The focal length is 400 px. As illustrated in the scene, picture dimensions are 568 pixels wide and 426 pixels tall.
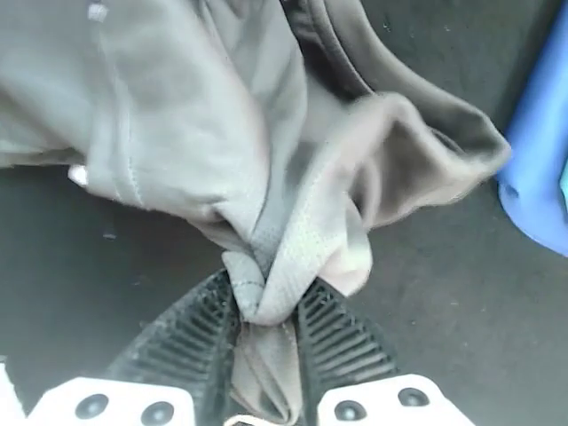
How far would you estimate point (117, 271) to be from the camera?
260 millimetres

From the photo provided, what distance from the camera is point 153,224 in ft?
0.829

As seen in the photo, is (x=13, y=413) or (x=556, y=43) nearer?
(x=556, y=43)

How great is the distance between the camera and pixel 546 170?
220mm

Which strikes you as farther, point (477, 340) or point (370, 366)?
point (477, 340)

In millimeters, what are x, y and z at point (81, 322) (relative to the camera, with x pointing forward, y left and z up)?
(268, 131, -77)

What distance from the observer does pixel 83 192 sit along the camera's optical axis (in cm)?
25.0

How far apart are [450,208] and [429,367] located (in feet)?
0.354

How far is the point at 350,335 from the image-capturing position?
0.313 ft

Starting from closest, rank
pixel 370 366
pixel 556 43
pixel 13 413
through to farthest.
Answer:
pixel 370 366 → pixel 556 43 → pixel 13 413

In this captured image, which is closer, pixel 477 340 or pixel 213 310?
pixel 213 310

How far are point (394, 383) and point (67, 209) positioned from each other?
0.768 feet

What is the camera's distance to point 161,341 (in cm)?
9.2

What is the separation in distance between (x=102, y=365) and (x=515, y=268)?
0.276m

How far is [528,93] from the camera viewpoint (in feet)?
0.726

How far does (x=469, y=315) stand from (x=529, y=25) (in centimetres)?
17.4

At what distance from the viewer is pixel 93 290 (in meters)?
0.263

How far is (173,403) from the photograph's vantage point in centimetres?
7.3

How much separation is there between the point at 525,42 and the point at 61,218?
0.292 meters

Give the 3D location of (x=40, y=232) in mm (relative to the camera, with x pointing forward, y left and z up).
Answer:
(255, 151, -16)

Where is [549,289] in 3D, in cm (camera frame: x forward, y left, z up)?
(25.3, -16.9, -5.2)

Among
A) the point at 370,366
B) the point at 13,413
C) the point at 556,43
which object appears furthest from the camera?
the point at 13,413

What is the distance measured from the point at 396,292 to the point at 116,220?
0.182 meters
